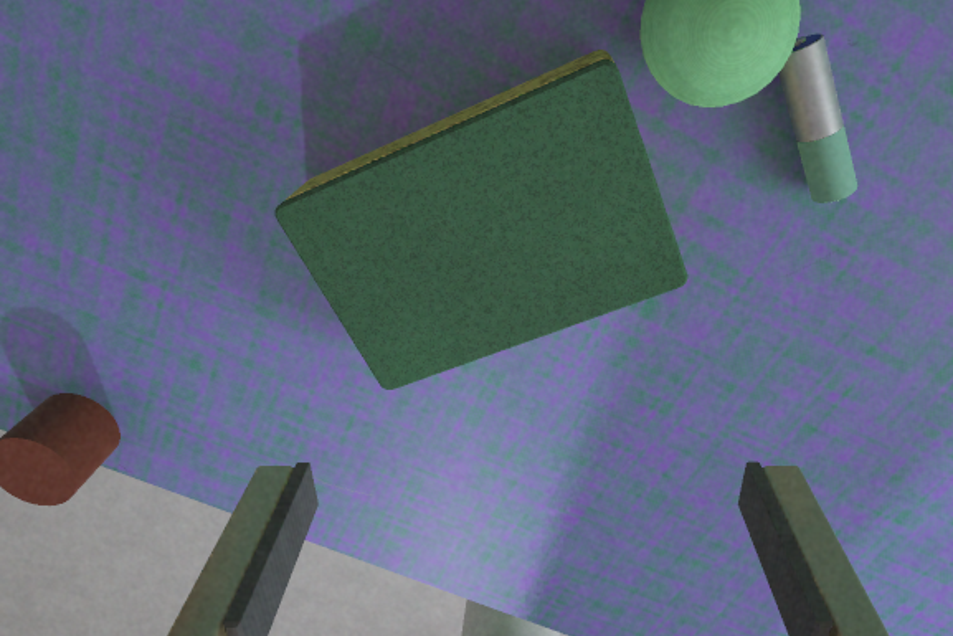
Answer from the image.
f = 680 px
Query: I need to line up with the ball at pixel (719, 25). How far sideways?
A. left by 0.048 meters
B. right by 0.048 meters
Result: B
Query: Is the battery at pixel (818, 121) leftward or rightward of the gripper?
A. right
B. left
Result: A
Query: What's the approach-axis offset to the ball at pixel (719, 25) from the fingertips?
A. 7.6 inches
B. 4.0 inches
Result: B
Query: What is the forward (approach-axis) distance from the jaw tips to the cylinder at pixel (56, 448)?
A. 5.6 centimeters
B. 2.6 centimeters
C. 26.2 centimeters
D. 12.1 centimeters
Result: D
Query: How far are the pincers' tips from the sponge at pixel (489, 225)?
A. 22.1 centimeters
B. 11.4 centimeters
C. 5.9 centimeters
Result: B
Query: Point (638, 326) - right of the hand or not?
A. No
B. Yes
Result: B
